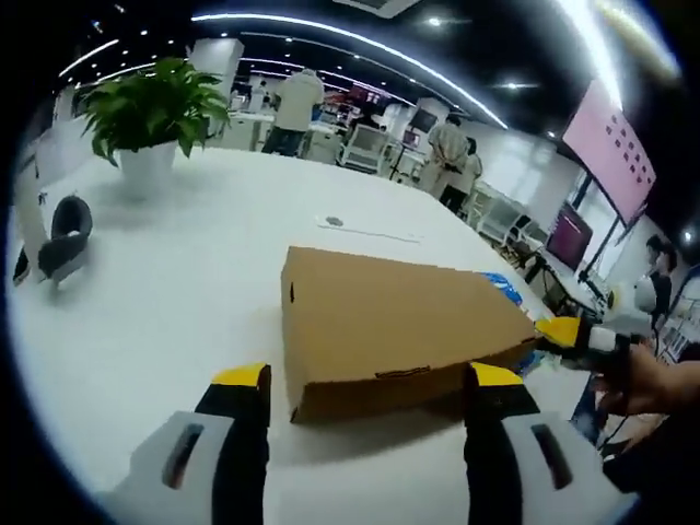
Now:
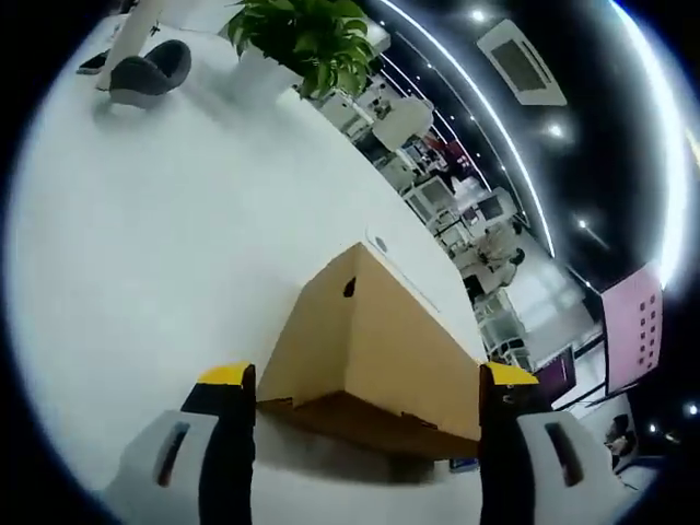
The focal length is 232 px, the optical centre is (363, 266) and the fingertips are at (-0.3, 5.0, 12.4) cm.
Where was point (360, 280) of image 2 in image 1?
[297, 281]
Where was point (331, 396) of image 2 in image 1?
[309, 391]
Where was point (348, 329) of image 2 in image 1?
[301, 327]
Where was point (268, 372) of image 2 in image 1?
[286, 389]
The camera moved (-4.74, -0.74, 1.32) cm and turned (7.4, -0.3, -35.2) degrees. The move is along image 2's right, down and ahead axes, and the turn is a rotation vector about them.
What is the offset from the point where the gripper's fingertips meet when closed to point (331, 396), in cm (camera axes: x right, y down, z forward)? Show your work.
Same point in image 1: (309, 391)
Lens distortion: too large to triangulate
Depth by eye: about 10.2 cm
Right of the camera: about -1.6 cm
Down from the camera: about 6.5 cm
Offset = (right, down, depth) - fingertips = (-1.6, 6.5, 10.2) - (-0.3, 5.0, 12.4) = (-1.3, 1.5, -2.2) cm
Between the fingers? maybe
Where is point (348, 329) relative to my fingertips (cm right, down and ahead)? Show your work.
Same point in image 1: (301, 327)
Lens distortion: small
Corrected for the turn = (301, 327) rotated by (-7.4, 0.3, 35.2) degrees = (267, 309)
Disparity in x = 267 - 348 = -81 px
Pixels from centre = 267 - 363 = -96 px
Depth = (focal length * move right - pixels from centre * move ahead) / disparity = (232 * (-4.74) - (-96) * 1.32) / (-81) = (-1099.68 - (-126.72)) / (-81) = -972.96 / (-81) = 12.0 cm
Right of the camera = (x - centre x) * depth / focal length = (348 - 363) * 12.0 / 232 = -0.8 cm
Down from the camera = (y - centre y) * depth / focal length = (329 - 266) * 12.0 / 232 = 3.3 cm
Offset = (right, down, depth) - fingertips = (-0.8, 3.3, 12.0) - (-0.3, 5.0, 12.4) = (-0.5, -1.7, -0.4) cm
Between the fingers? maybe
